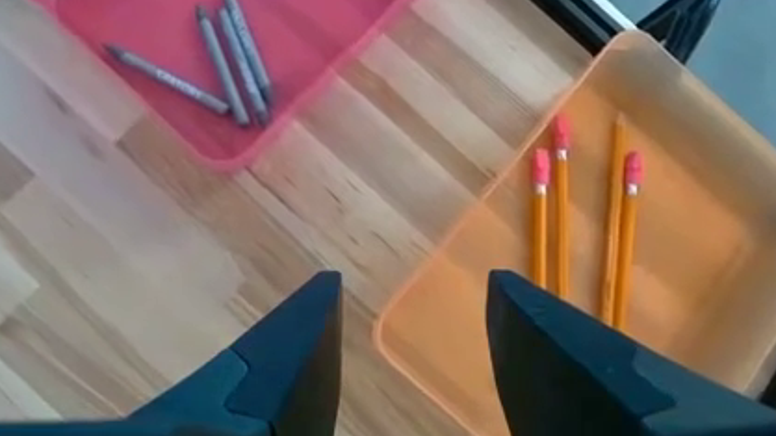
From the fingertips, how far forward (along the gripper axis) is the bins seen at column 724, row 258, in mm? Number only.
285
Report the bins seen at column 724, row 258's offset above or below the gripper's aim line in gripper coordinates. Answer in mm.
137 down
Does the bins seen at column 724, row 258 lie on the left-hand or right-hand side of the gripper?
right
